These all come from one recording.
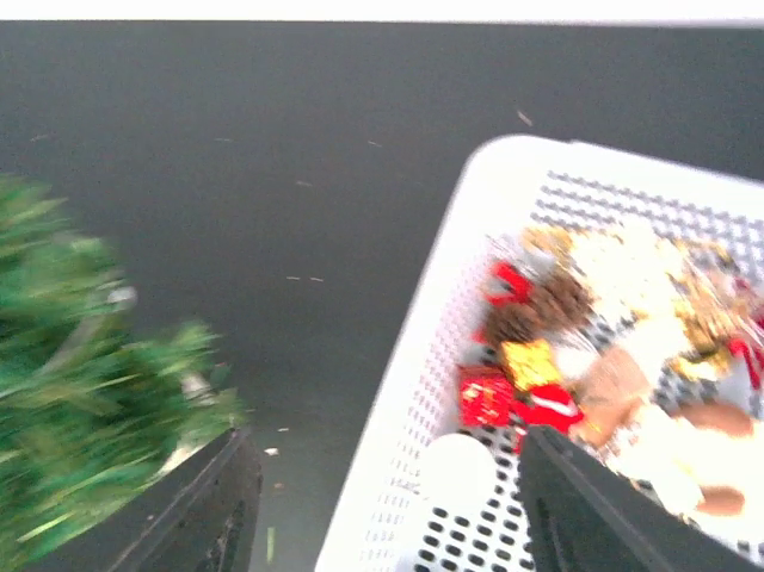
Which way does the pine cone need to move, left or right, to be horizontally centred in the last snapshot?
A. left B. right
A.

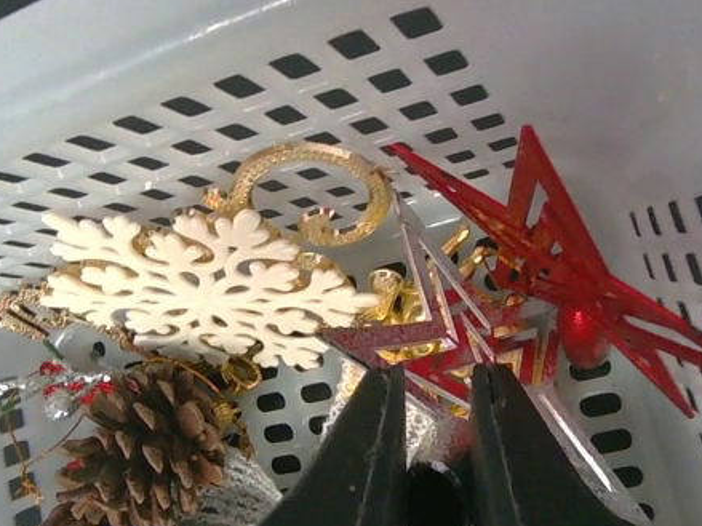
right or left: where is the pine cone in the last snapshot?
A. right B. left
B.

